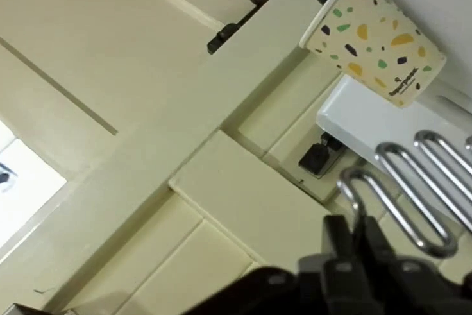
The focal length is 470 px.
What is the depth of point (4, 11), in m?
0.914
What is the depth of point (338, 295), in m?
0.112
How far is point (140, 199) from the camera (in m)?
0.584
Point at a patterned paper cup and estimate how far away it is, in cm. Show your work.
Location: (363, 36)
Edge pixels: (323, 3), (436, 74)
Apparent size = √((436 - 323)² + (74 - 3)²) = 133 px
True size ≈ 11.4 cm
Distance = focal length · true size / apparent size = 470 · 11.4 / 133 = 40.3 cm
